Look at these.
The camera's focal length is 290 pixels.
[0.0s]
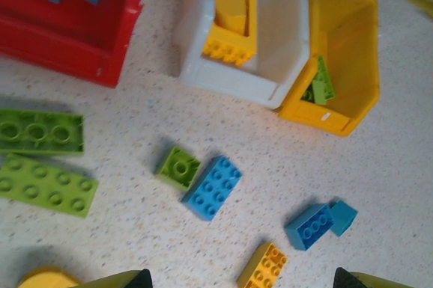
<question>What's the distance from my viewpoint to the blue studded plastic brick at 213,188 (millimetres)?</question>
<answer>293mm</answer>
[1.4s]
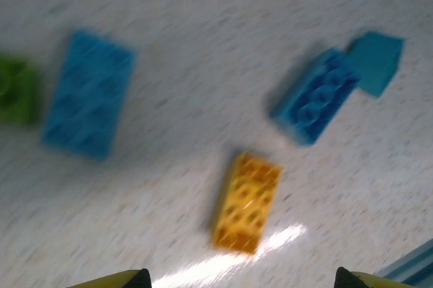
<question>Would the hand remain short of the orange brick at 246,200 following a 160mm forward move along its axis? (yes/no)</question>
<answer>No</answer>
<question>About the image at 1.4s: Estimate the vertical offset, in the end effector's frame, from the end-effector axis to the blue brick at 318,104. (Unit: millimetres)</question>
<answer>Up by 28mm</answer>
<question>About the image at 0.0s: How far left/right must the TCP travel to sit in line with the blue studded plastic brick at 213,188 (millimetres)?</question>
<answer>Left by 31mm</answer>
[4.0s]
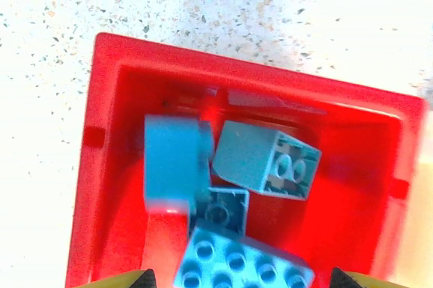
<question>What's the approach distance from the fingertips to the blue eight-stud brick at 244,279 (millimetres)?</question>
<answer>34mm</answer>
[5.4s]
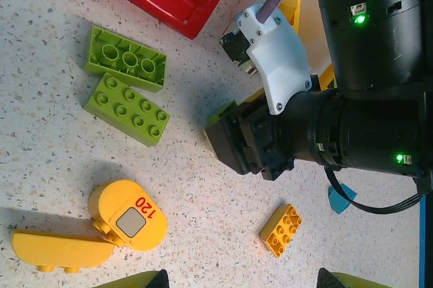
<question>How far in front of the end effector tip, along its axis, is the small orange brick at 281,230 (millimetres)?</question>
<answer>222mm</answer>
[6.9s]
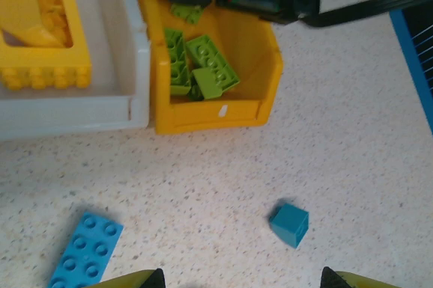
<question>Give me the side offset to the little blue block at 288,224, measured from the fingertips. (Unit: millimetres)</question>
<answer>Right by 47mm</answer>
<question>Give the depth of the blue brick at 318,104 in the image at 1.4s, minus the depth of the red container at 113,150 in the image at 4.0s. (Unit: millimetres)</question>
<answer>93mm</answer>
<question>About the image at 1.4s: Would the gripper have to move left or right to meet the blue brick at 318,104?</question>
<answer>Right</answer>
